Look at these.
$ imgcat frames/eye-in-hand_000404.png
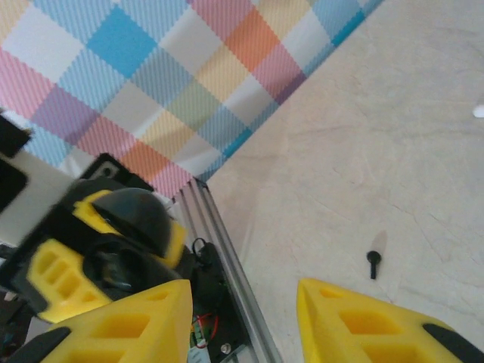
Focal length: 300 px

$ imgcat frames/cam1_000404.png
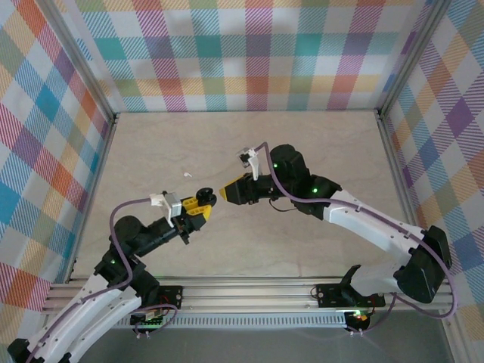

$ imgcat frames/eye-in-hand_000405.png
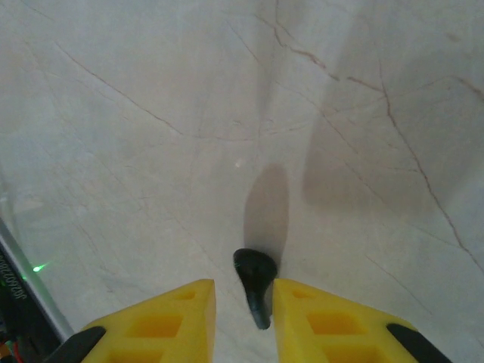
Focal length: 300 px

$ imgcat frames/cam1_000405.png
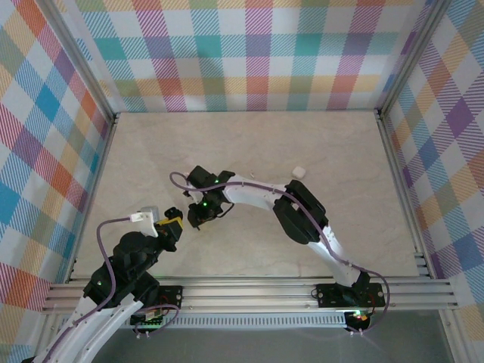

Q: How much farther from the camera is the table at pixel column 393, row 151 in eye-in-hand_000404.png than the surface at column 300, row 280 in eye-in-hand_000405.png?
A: 29.8cm
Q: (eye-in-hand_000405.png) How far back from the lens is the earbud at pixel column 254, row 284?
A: 10.0cm
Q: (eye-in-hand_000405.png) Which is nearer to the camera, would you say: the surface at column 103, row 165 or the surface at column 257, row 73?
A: the surface at column 257, row 73
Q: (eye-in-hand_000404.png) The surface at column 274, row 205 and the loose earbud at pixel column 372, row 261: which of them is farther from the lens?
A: the surface at column 274, row 205
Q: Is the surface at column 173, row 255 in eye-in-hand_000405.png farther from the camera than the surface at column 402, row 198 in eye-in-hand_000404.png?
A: nope
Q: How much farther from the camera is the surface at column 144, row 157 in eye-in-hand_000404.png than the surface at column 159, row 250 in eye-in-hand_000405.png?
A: 51.2cm
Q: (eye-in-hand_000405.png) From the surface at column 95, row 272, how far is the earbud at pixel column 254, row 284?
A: 11.8cm
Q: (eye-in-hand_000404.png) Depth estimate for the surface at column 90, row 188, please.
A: 16.3cm
